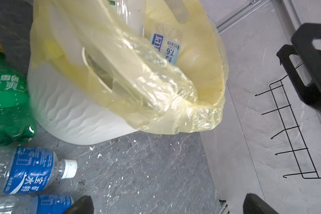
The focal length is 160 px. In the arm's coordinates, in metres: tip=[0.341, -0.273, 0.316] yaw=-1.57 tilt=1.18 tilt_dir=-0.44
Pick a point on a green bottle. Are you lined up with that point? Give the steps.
Green bottle: pixel (0, 92)
Where the gripper would land if it went straight down: (43, 210)
Offset right in the image ≈ -0.115 m
Offset up in the image ≈ 0.142 m
Image right, in the arm's axes = (cos(yaw), sin(yaw)) = (cos(-1.57), sin(-1.57)) = (0.001, -1.000)
Image up, in the arm's axes = (-sin(yaw), cos(yaw)) = (1.000, 0.001)
Move = offset right * image right + offset up * image up = -0.115 * (0.001, -1.000) + 0.142 * (1.000, 0.001) = (0.142, 0.115) m
New position = tip + move = (0.341, -0.273) + (0.142, 0.115) = (0.483, -0.158) m
Length of the move = sqrt(0.142^2 + 0.115^2) = 0.183 m
Lined up (within 0.02 m)? 0.183 >= 0.02, so no
